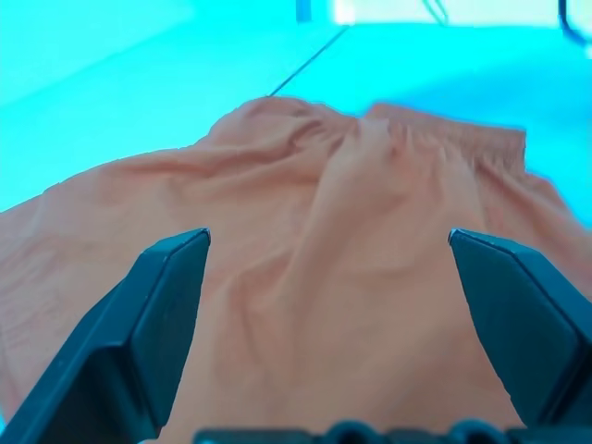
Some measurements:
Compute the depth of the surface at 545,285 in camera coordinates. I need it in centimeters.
6.9 cm.
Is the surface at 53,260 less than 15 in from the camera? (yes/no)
Yes.
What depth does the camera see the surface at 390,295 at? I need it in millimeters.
205 mm.
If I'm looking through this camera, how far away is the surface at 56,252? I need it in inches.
10.3 in.
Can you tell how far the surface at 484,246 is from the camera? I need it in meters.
0.089 m.
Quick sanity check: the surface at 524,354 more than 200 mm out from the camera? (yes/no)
No.
